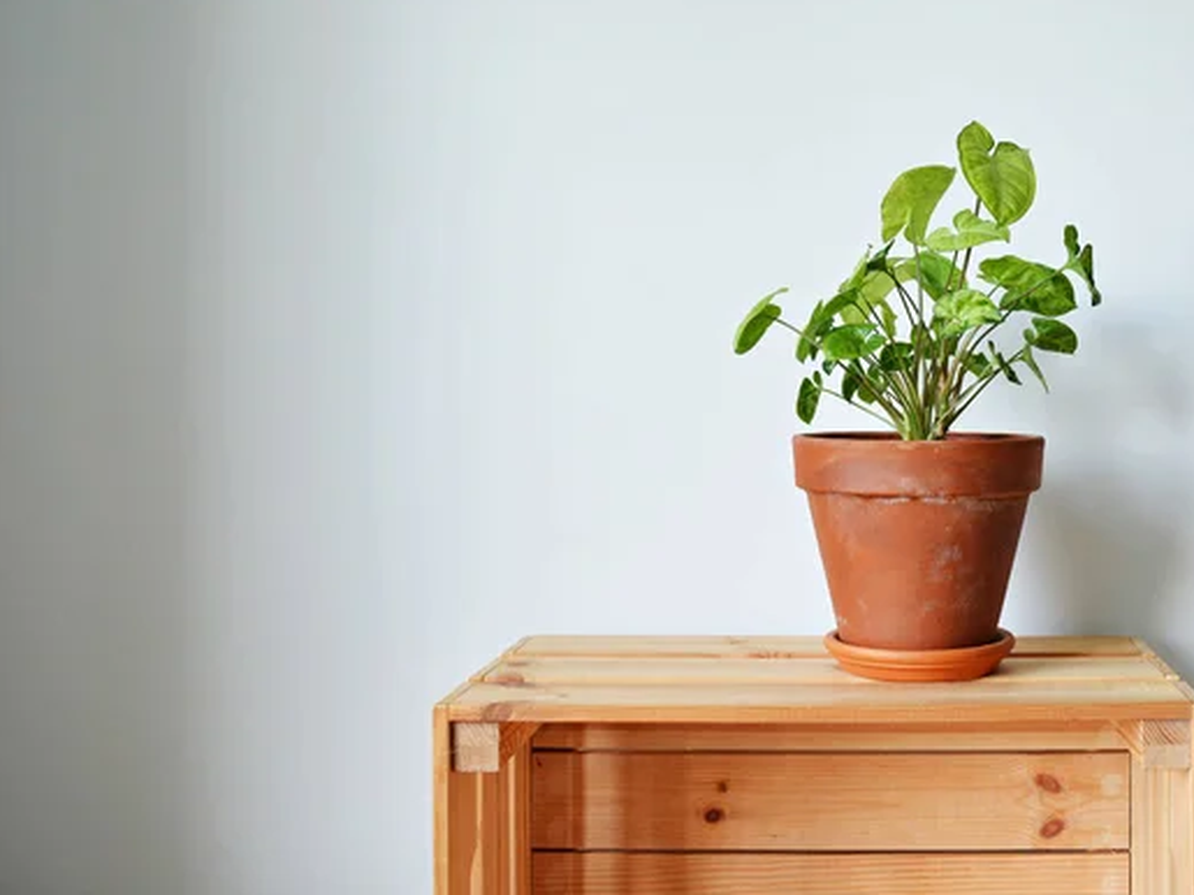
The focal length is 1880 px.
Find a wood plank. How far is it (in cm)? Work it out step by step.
Position in the image: (828, 701)
Edge pixels: (446, 708), (1190, 708)
Size in the image = 1190 - 446 = 744 px
Physical size: about 44.6 cm
Distance = focal length * physical size / size in the image = 1880 * 44.6 / 744 = 112.7 cm
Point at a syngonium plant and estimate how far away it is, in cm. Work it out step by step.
Position in the image: (951, 314)
Edge pixels: (803, 416), (1035, 193)
Size in the image = sqrt((1035 - 803)^2 + (416 - 193)^2) = 322 px
Physical size: about 20.0 cm
Distance = focal length * physical size / size in the image = 1880 * 20.0 / 322 = 116.8 cm
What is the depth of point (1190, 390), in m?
1.337
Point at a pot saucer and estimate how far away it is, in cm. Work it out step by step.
Position in the image: (921, 659)
Edge pixels: (835, 659), (1009, 652)
Size in the image = sqrt((1009 - 835)^2 + (659 - 652)^2) = 174 px
Physical size: about 10.8 cm
Distance = focal length * physical size / size in the image = 1880 * 10.8 / 174 = 116.7 cm
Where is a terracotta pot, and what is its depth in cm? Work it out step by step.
Position in the image: (916, 532)
Edge pixels: (828, 578), (1039, 467)
Size in the image = sqrt((1039 - 828)^2 + (578 - 467)^2) = 238 px
Physical size: about 14.7 cm
Distance = focal length * physical size / size in the image = 1880 * 14.7 / 238 = 116.1 cm
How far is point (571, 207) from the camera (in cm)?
136.1
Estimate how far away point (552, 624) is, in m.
1.361
